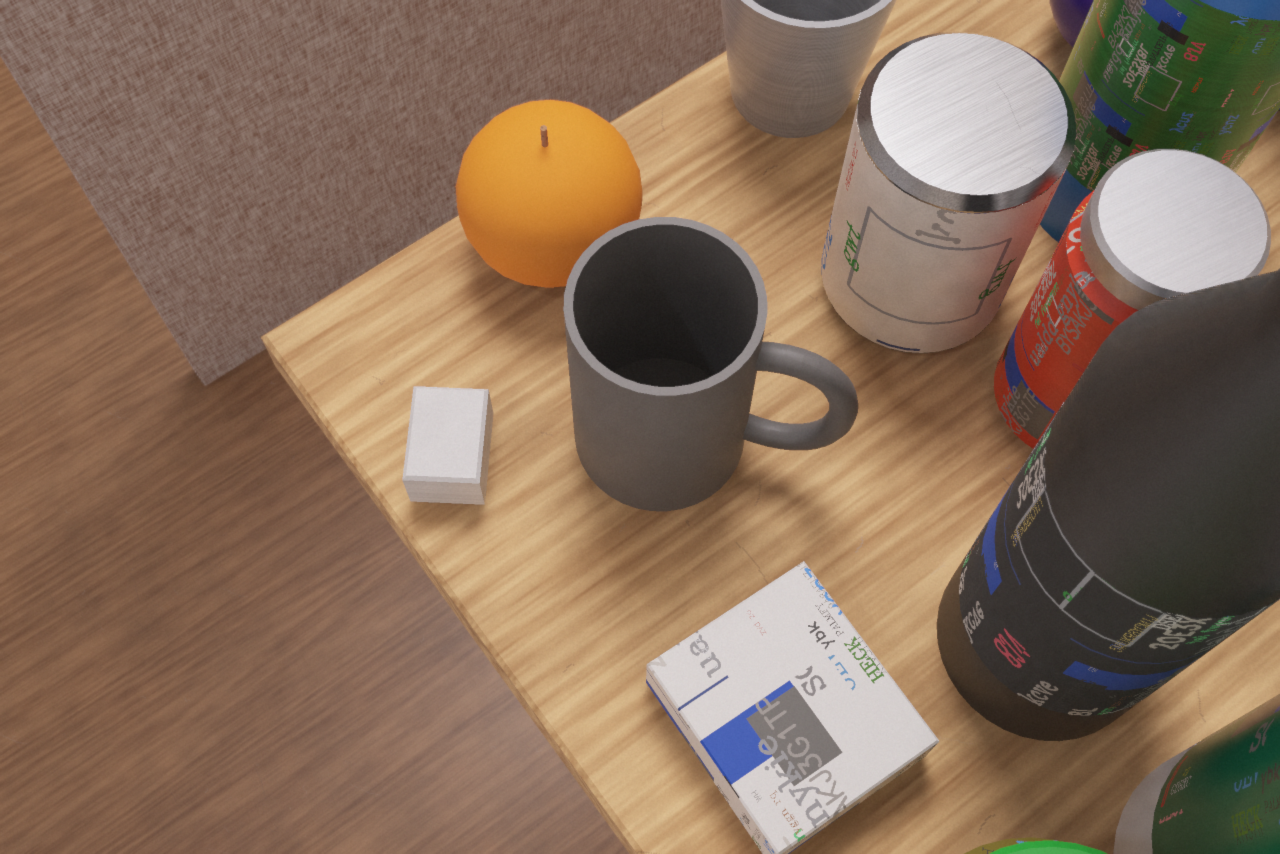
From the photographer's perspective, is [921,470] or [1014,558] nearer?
[1014,558]

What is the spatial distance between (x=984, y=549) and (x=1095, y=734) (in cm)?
10.3

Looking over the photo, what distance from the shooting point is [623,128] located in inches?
24.25

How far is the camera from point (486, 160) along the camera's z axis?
53.6cm

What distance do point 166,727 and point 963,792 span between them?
2.620 feet

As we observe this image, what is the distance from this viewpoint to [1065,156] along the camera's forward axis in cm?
48.2

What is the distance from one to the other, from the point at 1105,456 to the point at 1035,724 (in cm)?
17.4

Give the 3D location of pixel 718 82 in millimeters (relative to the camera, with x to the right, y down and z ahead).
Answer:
(34, -149, 626)

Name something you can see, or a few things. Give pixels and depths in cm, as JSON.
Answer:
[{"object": "box", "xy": [789, 711], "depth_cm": 48.7}, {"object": "block", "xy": [448, 445], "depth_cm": 52.9}]

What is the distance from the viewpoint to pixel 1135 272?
1.445ft

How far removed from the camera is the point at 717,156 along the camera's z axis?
0.610 metres

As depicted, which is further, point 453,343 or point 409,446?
point 453,343

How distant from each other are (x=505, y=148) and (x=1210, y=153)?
25.4cm

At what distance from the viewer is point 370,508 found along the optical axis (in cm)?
120.6

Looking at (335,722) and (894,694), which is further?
(335,722)

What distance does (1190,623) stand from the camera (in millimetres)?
378

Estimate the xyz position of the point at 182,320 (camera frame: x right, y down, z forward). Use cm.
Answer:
(-36.6, -8.5, 115.8)

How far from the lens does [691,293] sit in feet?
1.693
